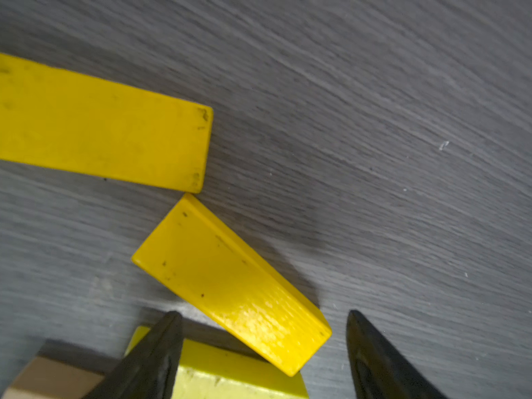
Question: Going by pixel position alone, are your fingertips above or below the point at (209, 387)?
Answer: Above.

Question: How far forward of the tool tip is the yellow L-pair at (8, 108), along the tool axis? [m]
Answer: Roughly 0.010 metres.

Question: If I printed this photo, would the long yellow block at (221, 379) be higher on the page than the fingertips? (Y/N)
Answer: N.

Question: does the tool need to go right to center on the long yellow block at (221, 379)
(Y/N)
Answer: N.

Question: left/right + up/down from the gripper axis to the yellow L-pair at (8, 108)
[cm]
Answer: Left by 7.5 centimetres / up by 7.9 centimetres.

